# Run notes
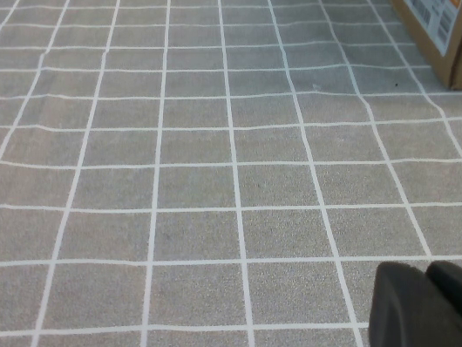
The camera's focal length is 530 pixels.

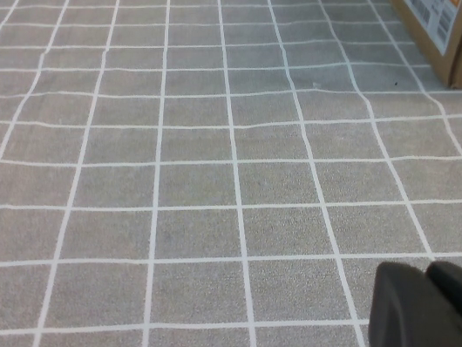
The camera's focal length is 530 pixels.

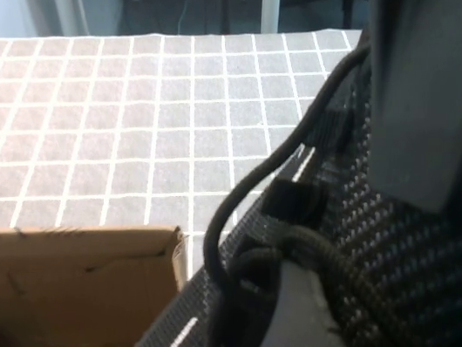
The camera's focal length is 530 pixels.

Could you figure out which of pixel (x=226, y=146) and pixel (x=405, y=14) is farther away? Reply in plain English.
Depth comparison of pixel (x=226, y=146) and pixel (x=405, y=14): the farther is pixel (x=226, y=146).
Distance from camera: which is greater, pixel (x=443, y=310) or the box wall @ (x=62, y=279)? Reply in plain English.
Measured from the camera, the farther of pixel (x=443, y=310) and the box wall @ (x=62, y=279) is the box wall @ (x=62, y=279).
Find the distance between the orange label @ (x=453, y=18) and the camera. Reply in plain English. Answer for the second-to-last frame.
The z-distance from the camera to the orange label @ (x=453, y=18) is 38.7 cm.
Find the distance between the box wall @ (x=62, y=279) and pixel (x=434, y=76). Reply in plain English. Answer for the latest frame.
The straight-line distance between the box wall @ (x=62, y=279) and pixel (x=434, y=76) is 27.8 cm.
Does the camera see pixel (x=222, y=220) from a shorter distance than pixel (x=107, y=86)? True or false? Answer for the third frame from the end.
true
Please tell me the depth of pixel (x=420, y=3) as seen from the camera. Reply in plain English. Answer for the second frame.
The camera sees pixel (x=420, y=3) at a depth of 44.2 cm.
